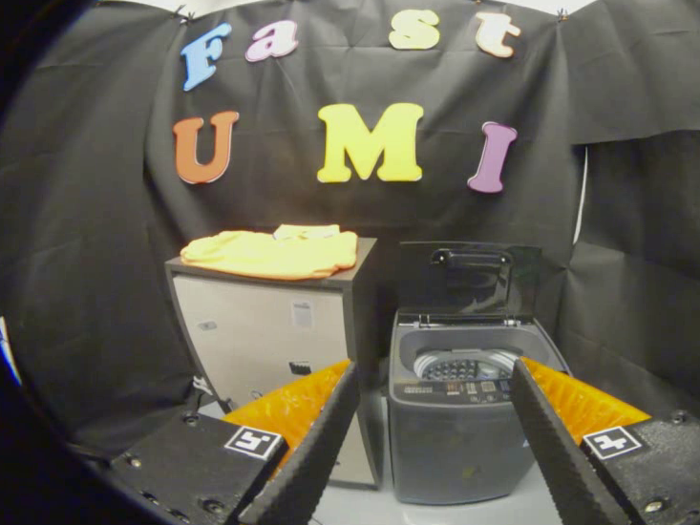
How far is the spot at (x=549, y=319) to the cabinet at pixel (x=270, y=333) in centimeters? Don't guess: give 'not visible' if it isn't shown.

99.1 centimetres.

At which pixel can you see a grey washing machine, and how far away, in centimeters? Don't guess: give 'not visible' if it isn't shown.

(x=454, y=413), 47.5 centimetres

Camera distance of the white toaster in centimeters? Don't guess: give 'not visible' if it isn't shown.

not visible

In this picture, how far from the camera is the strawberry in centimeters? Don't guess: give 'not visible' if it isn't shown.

not visible

